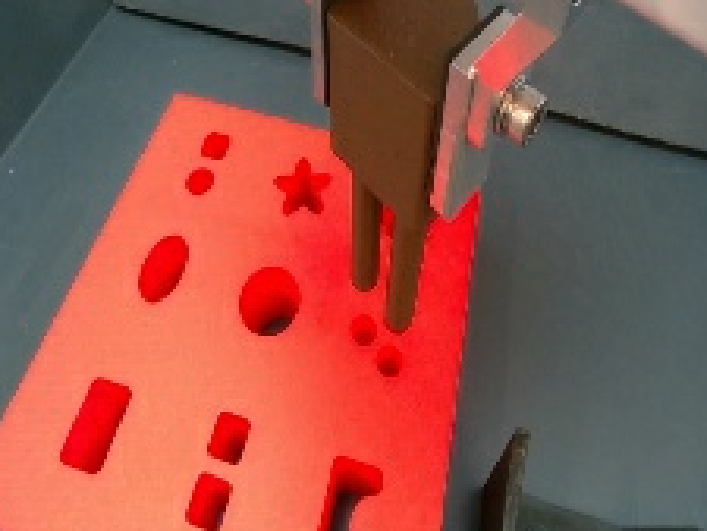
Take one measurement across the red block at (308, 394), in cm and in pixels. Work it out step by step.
Physical size ≈ 22.5 cm
Opposite edges: (71, 293), (447, 454)
Size in pixels = √((447 - 71)² + (454 - 293)²) = 409 px
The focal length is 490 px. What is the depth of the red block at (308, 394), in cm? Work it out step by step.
Depth = focal length × physical size / size in pixels = 490 × 22.5 / 409 = 27.0 cm
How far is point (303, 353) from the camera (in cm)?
27.2
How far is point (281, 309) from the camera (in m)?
0.321
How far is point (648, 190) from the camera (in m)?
0.389
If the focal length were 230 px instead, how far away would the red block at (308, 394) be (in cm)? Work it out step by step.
Depth = focal length × physical size / size in pixels = 230 × 22.5 / 409 = 12.7 cm
